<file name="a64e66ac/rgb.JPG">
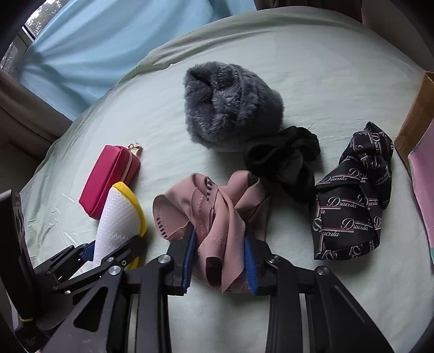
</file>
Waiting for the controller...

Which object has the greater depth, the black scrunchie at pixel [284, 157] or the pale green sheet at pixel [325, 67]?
The pale green sheet

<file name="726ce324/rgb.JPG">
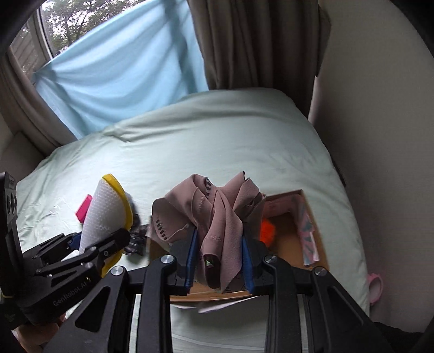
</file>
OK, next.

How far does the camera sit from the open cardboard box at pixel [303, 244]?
293 mm

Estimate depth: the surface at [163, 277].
63 mm

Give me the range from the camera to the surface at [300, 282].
61 mm

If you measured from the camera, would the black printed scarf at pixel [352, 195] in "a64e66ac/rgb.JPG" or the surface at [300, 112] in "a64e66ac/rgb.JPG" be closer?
The black printed scarf at pixel [352, 195] in "a64e66ac/rgb.JPG"

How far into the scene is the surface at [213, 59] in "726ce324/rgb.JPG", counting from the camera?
542 mm

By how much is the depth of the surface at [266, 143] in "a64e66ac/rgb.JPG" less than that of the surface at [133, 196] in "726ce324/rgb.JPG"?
366 mm

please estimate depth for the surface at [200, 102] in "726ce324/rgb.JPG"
600 mm

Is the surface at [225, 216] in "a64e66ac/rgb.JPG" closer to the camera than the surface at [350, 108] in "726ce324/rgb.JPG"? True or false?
True

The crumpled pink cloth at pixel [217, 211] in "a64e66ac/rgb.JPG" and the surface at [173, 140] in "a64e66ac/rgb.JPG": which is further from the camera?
The surface at [173, 140] in "a64e66ac/rgb.JPG"

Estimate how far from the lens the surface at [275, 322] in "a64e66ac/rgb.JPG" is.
42 mm

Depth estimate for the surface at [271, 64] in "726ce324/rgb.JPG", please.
589 mm

